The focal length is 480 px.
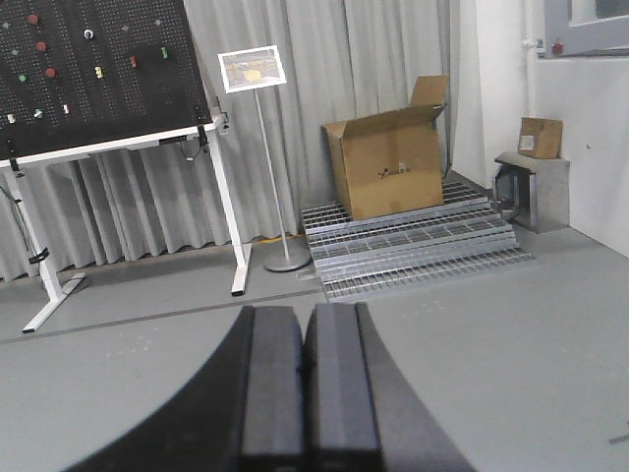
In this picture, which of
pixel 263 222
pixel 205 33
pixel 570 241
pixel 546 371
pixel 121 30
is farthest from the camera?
pixel 263 222

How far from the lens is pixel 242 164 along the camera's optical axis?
9.726 ft

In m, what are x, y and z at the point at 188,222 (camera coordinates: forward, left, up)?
(3.009, 0.719, -0.057)

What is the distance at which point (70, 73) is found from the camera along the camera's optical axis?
7.030 ft

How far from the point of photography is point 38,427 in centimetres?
167.5

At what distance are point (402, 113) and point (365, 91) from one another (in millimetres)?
801

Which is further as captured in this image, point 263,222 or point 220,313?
point 263,222

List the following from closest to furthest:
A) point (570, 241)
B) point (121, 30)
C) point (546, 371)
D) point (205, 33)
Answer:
point (546, 371) < point (121, 30) < point (570, 241) < point (205, 33)

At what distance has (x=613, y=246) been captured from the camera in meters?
2.239

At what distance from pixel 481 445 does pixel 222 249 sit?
2.033 metres

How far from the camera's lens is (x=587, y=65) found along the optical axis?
86.17 inches

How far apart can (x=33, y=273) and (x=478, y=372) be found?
2759 millimetres

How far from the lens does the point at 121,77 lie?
2154mm

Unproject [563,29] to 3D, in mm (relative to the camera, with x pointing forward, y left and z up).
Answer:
(1740, -921, 652)

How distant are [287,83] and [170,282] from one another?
1.340 m

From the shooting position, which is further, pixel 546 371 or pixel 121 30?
pixel 121 30

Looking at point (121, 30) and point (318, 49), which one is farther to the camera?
point (318, 49)

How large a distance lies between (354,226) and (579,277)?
40.27 inches

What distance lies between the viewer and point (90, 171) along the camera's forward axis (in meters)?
2.913

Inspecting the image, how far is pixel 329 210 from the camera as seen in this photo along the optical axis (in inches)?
110.69

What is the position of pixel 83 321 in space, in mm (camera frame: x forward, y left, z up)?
(2424, 1098, -535)

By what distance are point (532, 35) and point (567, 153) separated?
69.4 cm

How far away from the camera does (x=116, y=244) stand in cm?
305.1
